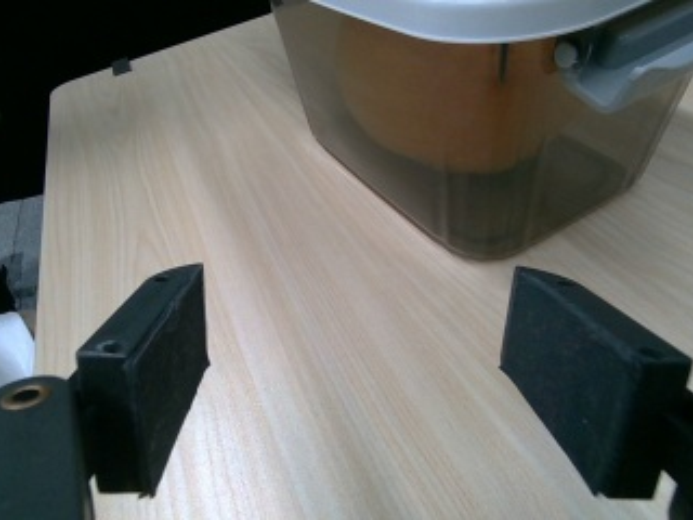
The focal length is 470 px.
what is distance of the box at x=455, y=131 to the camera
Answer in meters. 0.194
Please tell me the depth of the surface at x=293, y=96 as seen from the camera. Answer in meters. 0.415
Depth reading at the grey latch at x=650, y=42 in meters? 0.168
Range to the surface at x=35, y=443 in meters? 0.052
